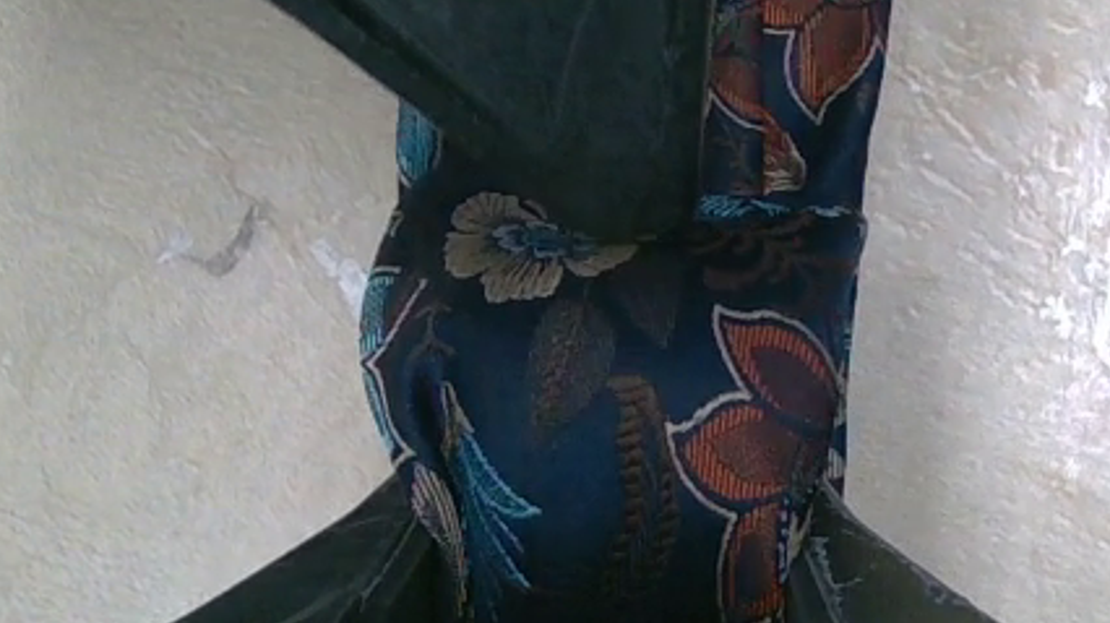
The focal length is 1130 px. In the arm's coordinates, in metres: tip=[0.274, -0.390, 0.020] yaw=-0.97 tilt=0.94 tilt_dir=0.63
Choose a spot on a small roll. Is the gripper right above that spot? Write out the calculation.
Small roll: at (621, 418)
Going straight down, the gripper lands at: (625, 448)
Gap right in the image ≈ 0.003 m
Gap up in the image ≈ 0.006 m
Image right, in the arm's axes = (cos(yaw), sin(yaw)) = (cos(-0.97), sin(-0.97)) = (0.565, -0.825)
Image up, in the arm's axes = (-sin(yaw), cos(yaw)) = (0.825, 0.565)
Move = gap right · image right + gap up · image up = 0.003 · (0.565, -0.825) + 0.006 · (0.825, 0.565) = (0.007, 0.001) m
Target = tip + move = (0.274, -0.390) + (0.007, 0.001) = (0.281, -0.389) m
Length of the move = √(0.007² + 0.001²) = 0.007 m
Lined up (within 0.02 m)? 0.007 < 0.02, so yes
